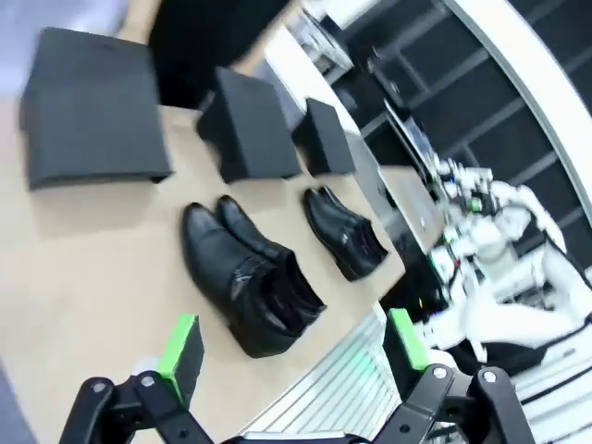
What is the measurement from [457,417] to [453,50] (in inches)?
215.80

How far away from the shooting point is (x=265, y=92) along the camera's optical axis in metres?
0.767

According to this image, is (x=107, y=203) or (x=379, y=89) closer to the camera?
(x=107, y=203)

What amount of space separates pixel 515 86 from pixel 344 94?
2819 millimetres

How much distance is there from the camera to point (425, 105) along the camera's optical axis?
15.321 ft

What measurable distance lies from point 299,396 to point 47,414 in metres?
0.568

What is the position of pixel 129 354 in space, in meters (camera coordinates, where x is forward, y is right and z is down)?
(0.357, -0.204, 0.157)

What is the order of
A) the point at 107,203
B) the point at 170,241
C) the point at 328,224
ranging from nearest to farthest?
the point at 107,203
the point at 170,241
the point at 328,224

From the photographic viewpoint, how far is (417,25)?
14.404 ft

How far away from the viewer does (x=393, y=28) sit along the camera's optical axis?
4615 millimetres

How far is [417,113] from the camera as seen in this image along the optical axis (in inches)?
187.54

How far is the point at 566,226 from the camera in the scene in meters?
3.758

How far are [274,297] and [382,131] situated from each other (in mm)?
5231

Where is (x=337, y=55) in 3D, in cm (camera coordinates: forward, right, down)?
(438.9, 61.3, -249.8)

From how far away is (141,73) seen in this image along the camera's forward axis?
46.7 cm

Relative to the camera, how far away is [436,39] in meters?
4.301

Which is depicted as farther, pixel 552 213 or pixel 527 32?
pixel 552 213

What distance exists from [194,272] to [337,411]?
1.800ft

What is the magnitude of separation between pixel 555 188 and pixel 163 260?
5.205m

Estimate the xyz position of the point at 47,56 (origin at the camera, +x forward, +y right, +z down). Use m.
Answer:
(0.327, -0.342, -0.236)

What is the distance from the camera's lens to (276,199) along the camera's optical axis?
782 mm

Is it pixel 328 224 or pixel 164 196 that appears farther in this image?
pixel 328 224

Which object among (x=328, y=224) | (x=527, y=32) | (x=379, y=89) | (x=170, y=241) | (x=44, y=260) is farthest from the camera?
(x=379, y=89)
